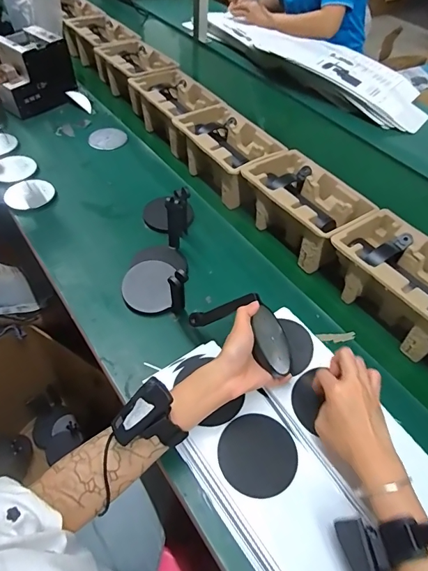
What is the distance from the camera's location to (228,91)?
149.0 centimetres

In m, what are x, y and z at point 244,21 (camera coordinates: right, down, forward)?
(0.114, -0.995, 1.467)

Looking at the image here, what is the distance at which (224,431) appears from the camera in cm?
48.6

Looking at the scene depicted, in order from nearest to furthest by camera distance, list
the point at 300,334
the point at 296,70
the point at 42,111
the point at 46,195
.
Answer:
the point at 300,334 < the point at 46,195 < the point at 42,111 < the point at 296,70

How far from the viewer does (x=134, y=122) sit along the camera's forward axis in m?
1.05

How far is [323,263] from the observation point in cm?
72.8

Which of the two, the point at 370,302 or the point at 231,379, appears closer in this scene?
the point at 231,379

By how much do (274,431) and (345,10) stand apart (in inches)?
58.62

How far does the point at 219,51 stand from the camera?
1413 mm

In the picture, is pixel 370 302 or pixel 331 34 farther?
pixel 331 34

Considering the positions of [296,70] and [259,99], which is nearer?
[296,70]

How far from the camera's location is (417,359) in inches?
23.94

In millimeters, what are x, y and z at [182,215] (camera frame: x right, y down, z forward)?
(-59, -131, 728)

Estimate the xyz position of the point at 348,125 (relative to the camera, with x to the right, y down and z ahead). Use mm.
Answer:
(397, -472, 1152)

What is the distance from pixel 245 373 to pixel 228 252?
31.7 cm

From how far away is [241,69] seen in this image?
138.7cm

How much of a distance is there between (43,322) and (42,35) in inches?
28.85

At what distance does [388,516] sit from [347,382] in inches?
5.30

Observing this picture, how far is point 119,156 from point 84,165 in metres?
0.09

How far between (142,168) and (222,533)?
0.72 meters

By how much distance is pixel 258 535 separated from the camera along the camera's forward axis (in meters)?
0.43

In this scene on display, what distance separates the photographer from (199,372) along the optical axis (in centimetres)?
45.4

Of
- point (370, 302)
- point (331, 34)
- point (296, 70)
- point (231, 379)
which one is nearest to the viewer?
point (231, 379)
